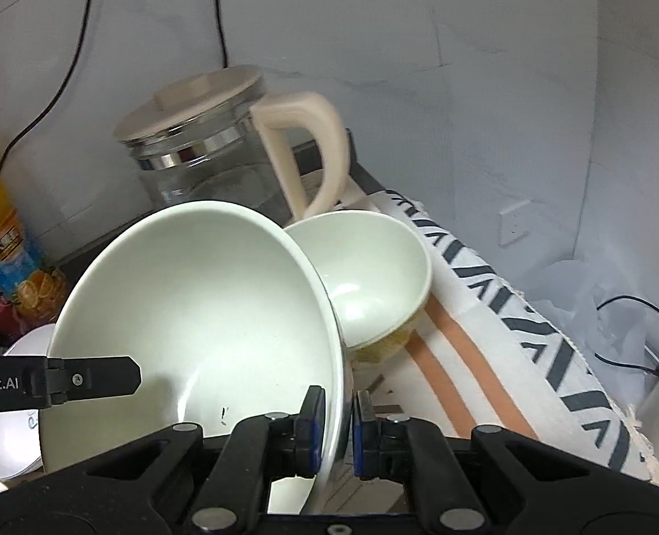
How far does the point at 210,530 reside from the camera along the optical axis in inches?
1.94

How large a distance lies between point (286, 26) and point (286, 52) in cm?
3.5

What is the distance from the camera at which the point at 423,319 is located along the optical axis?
353 mm

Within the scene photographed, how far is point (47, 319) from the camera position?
45.0cm

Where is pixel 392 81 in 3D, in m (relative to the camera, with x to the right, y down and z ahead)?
(0.086, -0.263, 0.549)

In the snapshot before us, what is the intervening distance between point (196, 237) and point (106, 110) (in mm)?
388

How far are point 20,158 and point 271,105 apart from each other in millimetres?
347

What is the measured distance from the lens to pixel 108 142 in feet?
1.496

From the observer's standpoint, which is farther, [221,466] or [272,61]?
[272,61]

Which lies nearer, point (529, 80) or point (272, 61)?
point (272, 61)

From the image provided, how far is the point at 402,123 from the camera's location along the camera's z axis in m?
0.596

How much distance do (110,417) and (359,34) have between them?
51.5cm

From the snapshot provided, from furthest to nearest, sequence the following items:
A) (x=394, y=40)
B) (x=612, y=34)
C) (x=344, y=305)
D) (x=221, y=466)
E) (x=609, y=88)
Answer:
(x=609, y=88) → (x=612, y=34) → (x=394, y=40) → (x=344, y=305) → (x=221, y=466)

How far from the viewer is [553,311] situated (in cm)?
81.5

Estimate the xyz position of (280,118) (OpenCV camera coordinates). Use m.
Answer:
(-0.041, -0.125, 0.336)

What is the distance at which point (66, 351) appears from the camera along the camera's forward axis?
0.158 metres

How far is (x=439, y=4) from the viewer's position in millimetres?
497

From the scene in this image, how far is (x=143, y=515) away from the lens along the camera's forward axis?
0.051m

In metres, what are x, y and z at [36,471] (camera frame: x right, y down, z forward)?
(-0.300, 0.200, 0.312)

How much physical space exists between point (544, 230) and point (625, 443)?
2.419 feet

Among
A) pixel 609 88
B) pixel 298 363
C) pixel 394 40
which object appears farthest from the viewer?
pixel 609 88

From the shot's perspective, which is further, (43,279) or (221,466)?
(43,279)

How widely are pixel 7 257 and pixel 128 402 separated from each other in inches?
14.18
